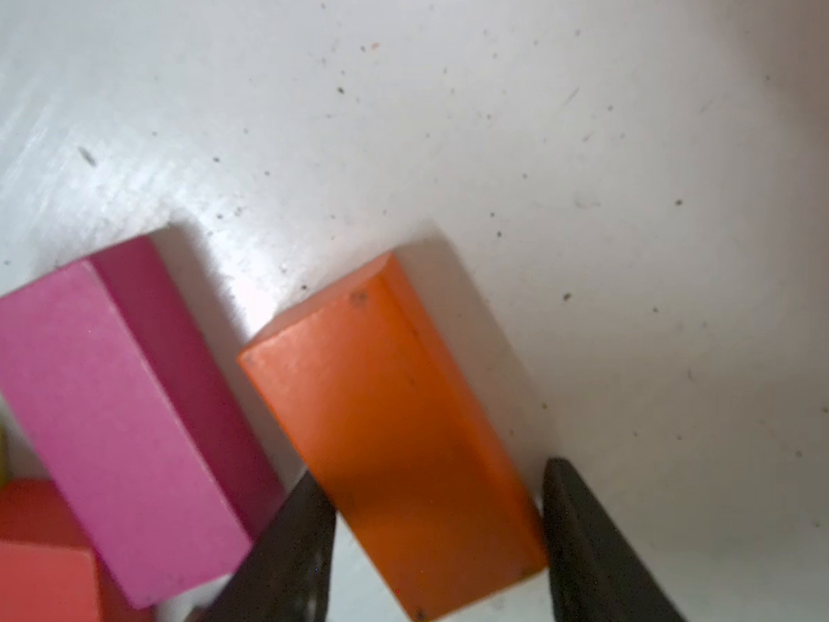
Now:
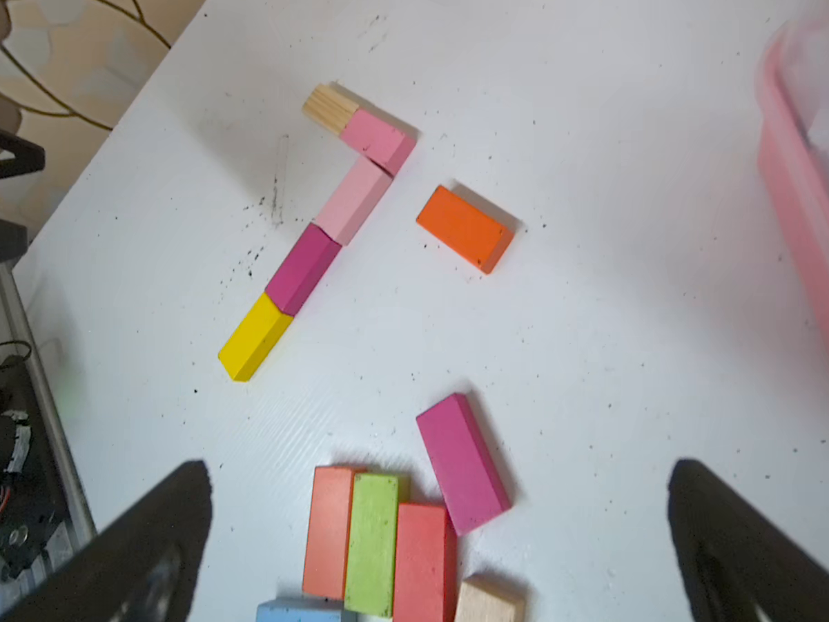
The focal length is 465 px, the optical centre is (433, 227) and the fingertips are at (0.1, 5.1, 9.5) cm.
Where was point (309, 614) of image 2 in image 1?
out of view
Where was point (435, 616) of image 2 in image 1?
out of view
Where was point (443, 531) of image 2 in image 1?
[95, 598]
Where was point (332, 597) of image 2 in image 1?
out of view
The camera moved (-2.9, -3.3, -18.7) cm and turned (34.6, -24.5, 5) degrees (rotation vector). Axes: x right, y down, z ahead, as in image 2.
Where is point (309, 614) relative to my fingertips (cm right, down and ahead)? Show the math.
Match in image 1: out of view, so can't triangulate
Depth by eye ~ 25.3 cm
Right of the camera ~ -6.8 cm
Down from the camera ~ 19.8 cm
Offset = (right, down, depth) - fingertips = (-6.8, 19.8, 25.3) - (0.1, 5.1, 9.5) = (-6.9, 14.7, 15.8) cm
Would the fingertips close on that exact spot? no
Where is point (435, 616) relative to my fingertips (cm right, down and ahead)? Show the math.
Match in image 1: out of view, so can't triangulate
Depth by eye ~ 22.7 cm
Right of the camera ~ 0.1 cm
Down from the camera ~ 17.8 cm
Offset = (right, down, depth) - fingertips = (0.1, 17.8, 22.7) - (0.1, 5.1, 9.5) = (0.0, 12.7, 13.2) cm
Would the fingertips close on that exact spot? no
